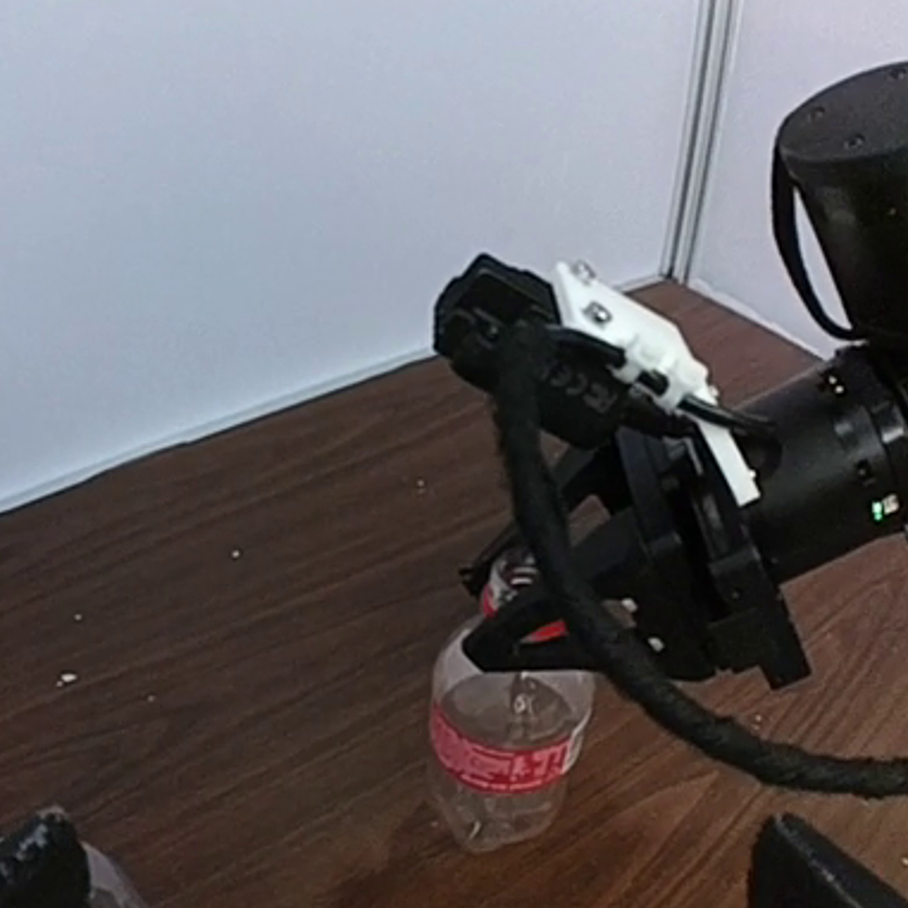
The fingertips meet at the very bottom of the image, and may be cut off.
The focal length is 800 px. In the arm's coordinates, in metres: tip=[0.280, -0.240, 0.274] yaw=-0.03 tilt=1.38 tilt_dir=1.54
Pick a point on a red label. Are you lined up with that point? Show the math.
Red label: pixel (492, 770)
Going straight down, the gripper lands: below the picture
Gap right in the picture ≈ 0.033 m
Gap up in the picture ≈ 0.117 m
Picture right, in the arm's axes = (cos(yaw), sin(yaw)) = (cos(-0.03), sin(-0.03)) = (1.000, -0.030)
Picture up, in the arm's axes = (-sin(yaw), cos(yaw)) = (0.030, 1.000)
Move = gap right · picture right + gap up · picture up = 0.033 · (1.000, -0.030) + 0.117 · (0.030, 1.000) = (0.037, 0.116) m
New position = tip + move = (0.280, -0.240) + (0.037, 0.116) = (0.317, -0.124) m
Distance to move = √(0.037² + 0.116²) = 0.122 m
Lined up (within 0.02 m)? 0.122 ≥ 0.02, so no
